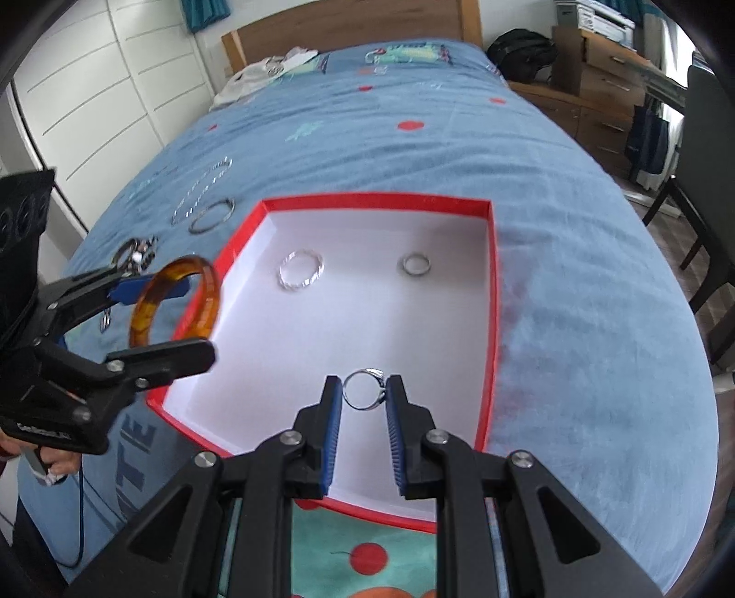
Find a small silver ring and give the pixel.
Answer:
[364,390]

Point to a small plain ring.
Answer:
[415,266]

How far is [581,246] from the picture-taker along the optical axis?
183 mm

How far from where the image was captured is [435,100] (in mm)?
463

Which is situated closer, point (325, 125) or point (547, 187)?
point (547, 187)

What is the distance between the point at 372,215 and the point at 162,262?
10.52 inches

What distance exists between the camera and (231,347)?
20.1 cm

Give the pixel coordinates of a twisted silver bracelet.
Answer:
(302, 269)

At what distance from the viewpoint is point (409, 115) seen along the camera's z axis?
414 mm

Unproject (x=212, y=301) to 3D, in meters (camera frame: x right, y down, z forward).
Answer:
(-0.073, -0.004, 0.122)

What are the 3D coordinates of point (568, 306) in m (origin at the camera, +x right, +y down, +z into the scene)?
(0.142, -0.002, 0.158)

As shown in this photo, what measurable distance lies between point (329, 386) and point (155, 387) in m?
0.076

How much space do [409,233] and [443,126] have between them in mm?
278

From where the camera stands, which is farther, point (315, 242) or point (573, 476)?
point (315, 242)

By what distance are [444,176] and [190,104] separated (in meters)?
1.991

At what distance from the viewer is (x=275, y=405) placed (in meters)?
0.169

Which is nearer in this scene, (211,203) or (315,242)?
(315,242)

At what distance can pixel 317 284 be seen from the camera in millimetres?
217

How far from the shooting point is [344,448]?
148 mm

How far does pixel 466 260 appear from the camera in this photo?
19.7 centimetres

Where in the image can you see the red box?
[491,284]
